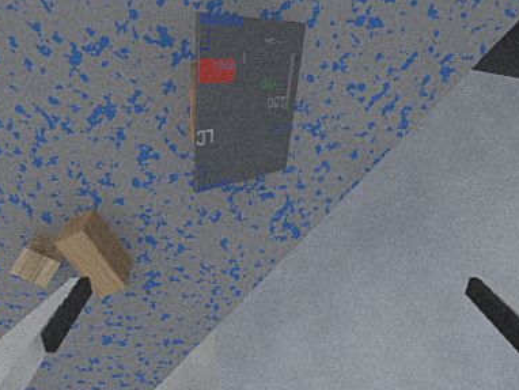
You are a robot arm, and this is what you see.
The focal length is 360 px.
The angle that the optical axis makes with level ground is 62 degrees.
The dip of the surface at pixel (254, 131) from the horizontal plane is 34 degrees.
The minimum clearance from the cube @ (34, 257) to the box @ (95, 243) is 1.6 centimetres.
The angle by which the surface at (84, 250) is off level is 0 degrees.
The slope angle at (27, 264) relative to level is 0 degrees.
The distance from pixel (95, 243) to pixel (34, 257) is 6.5 centimetres.
